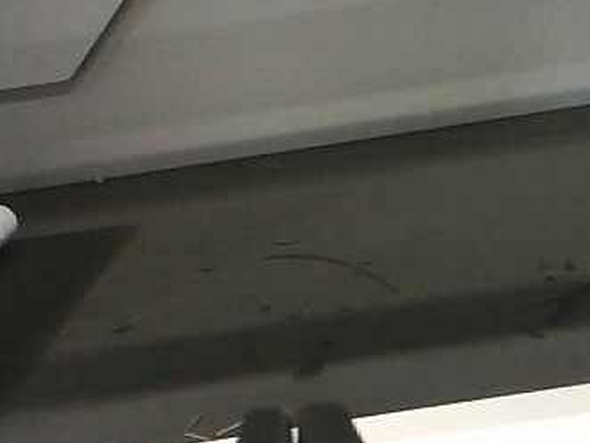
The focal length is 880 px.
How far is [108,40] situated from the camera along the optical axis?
105.0 cm

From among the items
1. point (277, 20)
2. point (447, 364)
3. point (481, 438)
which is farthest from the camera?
point (277, 20)

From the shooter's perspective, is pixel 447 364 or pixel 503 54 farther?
pixel 503 54

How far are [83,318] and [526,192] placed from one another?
1.339ft

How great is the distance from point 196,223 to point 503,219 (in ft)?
0.966

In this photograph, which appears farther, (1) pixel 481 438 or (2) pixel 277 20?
(2) pixel 277 20

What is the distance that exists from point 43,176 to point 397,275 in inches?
23.86

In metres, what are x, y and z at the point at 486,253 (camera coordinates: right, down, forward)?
(0.146, 0.025, 0.669)

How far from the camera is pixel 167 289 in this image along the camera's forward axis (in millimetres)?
688

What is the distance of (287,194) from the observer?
2.986 feet

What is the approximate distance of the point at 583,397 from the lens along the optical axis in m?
0.410

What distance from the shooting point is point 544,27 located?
1076mm

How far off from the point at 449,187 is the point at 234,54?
35.4 centimetres

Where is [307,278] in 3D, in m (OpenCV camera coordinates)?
(0.010, 0.044, 0.672)

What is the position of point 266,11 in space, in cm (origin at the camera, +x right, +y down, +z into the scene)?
(-3.4, -24.9, 105.0)

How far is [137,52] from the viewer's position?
3.474ft

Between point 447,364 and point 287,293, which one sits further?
point 287,293

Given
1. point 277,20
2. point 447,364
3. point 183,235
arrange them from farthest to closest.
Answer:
1. point 277,20
2. point 183,235
3. point 447,364

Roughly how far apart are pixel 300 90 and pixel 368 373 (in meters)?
0.631

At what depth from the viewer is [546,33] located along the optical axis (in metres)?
1.078

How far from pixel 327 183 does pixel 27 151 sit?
0.404 meters

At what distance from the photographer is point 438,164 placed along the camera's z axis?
94.3 cm

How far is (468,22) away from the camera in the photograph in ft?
3.507
